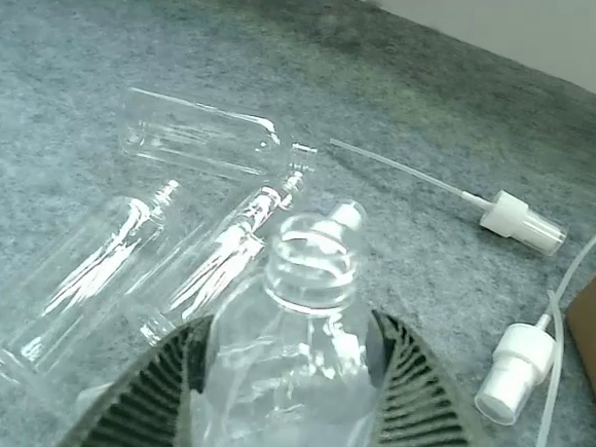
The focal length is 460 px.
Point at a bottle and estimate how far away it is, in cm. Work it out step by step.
Pixel: (296, 350)
Edge pixels: (209, 343), (380, 343)
Size in pixels = 380 - 209 = 171 px
Actual size ≈ 4.1 cm
Depth = focal length × actual size / size in pixels = 460 × 4.1 / 171 = 11.0 cm
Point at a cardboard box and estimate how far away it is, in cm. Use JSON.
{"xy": [587, 311], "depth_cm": 22.1}
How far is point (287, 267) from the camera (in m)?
0.10
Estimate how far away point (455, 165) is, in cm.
31.3
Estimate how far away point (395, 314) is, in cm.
23.1
